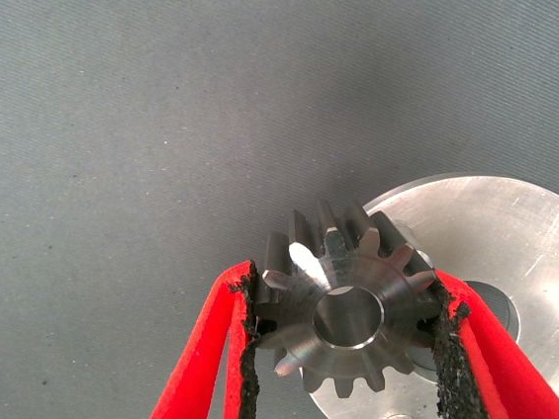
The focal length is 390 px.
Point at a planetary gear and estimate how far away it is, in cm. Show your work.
Position in the image: (342, 301)
Endpoints: (257, 285), (435, 315)
Size in the image = √((435 − 257)² + (315 − 285)²) = 181 px
Actual size ≈ 4.0 cm
Depth = focal length × actual size / size in the image = 390 × 4.0 / 181 = 8.6 cm
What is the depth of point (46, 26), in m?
0.129
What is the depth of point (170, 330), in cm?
16.0
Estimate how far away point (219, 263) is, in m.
0.153
